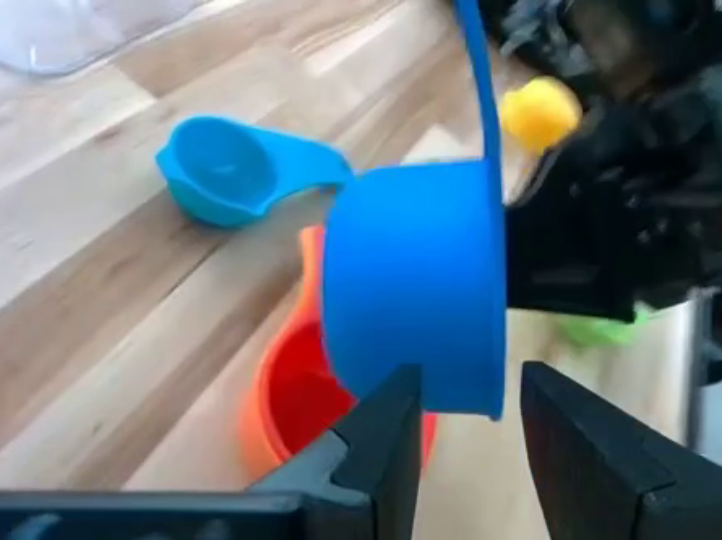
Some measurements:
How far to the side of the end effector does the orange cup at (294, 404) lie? 7.2 cm left
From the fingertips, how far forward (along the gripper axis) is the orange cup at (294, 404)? 11.1 cm
